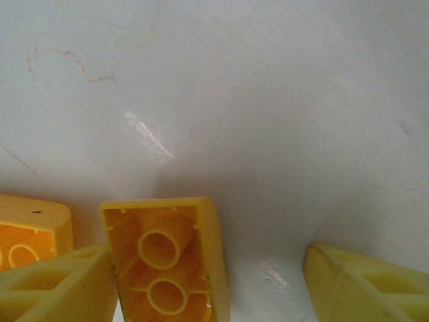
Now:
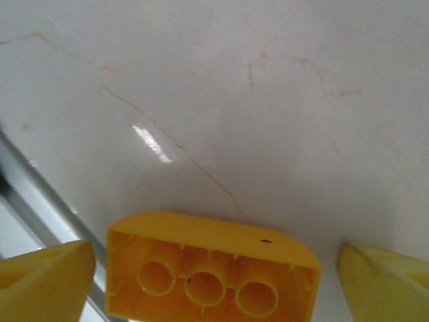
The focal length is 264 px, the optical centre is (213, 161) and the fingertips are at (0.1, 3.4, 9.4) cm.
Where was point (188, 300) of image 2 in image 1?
out of view
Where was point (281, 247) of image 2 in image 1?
[38, 216]
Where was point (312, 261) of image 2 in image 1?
[51, 226]
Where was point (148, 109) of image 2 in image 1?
out of view
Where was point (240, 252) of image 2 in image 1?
[2, 221]
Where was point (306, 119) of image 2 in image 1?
[78, 104]
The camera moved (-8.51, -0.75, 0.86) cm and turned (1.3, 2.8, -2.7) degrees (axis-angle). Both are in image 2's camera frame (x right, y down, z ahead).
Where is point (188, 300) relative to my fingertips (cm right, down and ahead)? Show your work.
In image 1: out of view, so can't triangulate
Depth by eye ≈ 9.1 cm
Right of the camera = (x - centre x) × depth / focal length = (188 - 213) × 9.1 / 264 = -0.9 cm
Down from the camera = (y - centre y) × depth / focal length = (300 - 161) × 9.1 / 264 = 4.8 cm
From the fingertips = (right, down, depth) - fingertips = (-0.9, 4.8, 9.1) - (0.1, 3.4, 9.4) = (-1.0, 1.4, -0.3) cm
Between the fingers? maybe
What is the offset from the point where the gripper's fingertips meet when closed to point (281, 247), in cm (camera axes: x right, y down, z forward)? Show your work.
In image 1: (38, 216)
Lens distortion: small
With the camera's turn undone = (38, 216) rotated by (-1.3, -2.8, 2.7) degrees = (15, 215)
Parallax in x = 15 - 281 = -266 px
Pixels from centre = 15 - 213 = -198 px
Depth = (focal length × move right - pixels from centre × move ahead) / parallax = (264 × (-8.51) - (-198) × 0.86) / (-266) = (-2246.64 - (-170.28)) / (-266) = -2076.36 / (-266) = 7.8 cm
Right of the camera = (x - centre x) × depth / focal length = (281 - 213) × 7.8 / 264 = 2.0 cm
Down from the camera = (y - centre y) × depth / focal length = (247 - 161) × 7.8 / 264 = 2.5 cm
From the fingertips = (right, down, depth) - fingertips = (2.0, 2.5, 7.8) - (0.1, 3.4, 9.4) = (1.9, -0.9, -1.6) cm
Between the fingers? maybe
